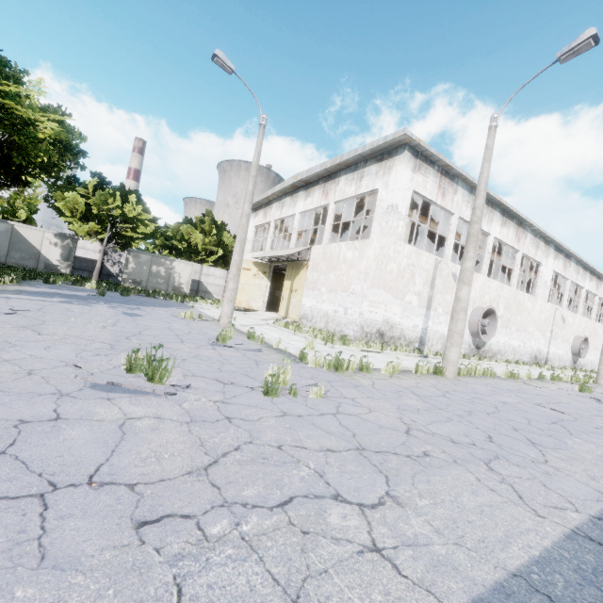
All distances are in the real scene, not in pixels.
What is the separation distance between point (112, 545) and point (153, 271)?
1091 inches

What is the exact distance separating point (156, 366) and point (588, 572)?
4.85 meters

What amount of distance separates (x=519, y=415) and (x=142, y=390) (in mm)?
7295

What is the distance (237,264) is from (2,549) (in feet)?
37.2

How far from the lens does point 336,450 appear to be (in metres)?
3.24

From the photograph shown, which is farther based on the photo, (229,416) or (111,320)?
(111,320)

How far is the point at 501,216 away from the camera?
19.4m

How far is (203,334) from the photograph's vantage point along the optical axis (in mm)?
9547

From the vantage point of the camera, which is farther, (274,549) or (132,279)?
(132,279)

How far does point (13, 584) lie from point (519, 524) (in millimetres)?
3391

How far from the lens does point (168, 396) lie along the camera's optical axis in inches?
153

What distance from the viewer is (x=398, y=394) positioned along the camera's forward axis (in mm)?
6348

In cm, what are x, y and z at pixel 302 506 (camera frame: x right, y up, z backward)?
(1, -153, -224)

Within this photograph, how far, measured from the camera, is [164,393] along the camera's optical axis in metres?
3.80

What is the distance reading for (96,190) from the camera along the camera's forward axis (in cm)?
2239

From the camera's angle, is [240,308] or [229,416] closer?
[229,416]

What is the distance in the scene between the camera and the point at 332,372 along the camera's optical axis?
287 inches

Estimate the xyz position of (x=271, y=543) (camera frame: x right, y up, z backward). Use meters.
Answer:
(-0.18, -1.48, -1.85)

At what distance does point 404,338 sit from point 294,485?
1396 cm

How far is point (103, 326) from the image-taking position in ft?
25.2

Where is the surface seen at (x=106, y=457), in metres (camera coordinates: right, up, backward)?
(-1.54, -1.24, -2.39)

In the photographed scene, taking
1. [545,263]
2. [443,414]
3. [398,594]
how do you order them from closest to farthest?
[398,594] < [443,414] < [545,263]

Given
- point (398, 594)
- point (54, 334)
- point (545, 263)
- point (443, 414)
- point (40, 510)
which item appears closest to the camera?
point (398, 594)
